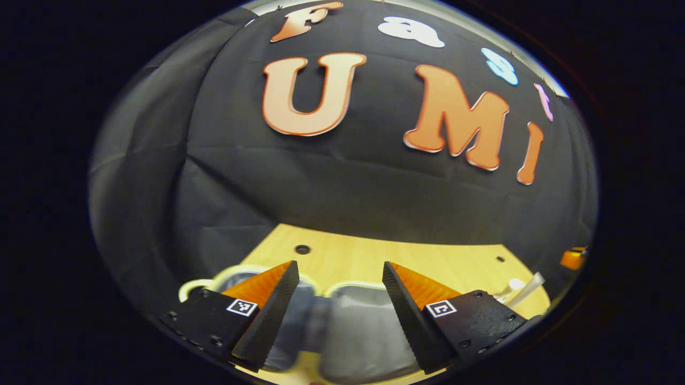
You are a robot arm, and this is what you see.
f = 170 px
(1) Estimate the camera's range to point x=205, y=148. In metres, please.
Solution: I'd estimate 0.522 metres.
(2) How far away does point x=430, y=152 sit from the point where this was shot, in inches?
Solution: Estimated at 18.7 inches.
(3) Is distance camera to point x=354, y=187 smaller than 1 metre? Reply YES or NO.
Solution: YES.
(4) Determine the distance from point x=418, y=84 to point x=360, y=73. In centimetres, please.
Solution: Around 17.5 centimetres.
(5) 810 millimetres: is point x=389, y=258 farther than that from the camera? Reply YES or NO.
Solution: NO.
